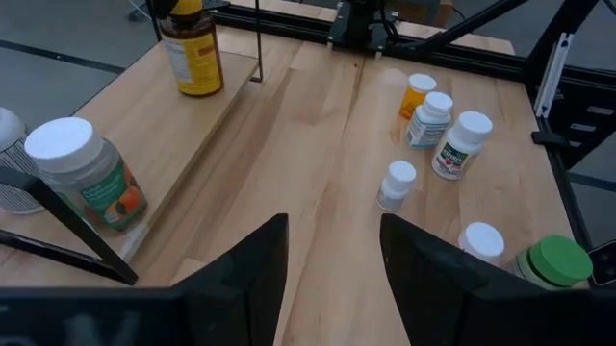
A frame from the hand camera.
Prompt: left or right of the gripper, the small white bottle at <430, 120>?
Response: Right.

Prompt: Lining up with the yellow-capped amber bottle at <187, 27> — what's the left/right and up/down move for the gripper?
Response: 0.171 meters left, 0.100 meters up.

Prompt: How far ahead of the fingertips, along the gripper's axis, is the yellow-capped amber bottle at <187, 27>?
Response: About 0.347 meters.

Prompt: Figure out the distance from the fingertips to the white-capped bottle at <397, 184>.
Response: About 0.290 meters.

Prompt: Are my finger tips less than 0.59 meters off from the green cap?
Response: Yes.

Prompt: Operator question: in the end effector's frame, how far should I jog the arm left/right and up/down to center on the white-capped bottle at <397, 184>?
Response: 0.096 meters right, 0.084 meters down.

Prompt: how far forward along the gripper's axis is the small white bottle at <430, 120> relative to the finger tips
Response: About 0.368 meters.

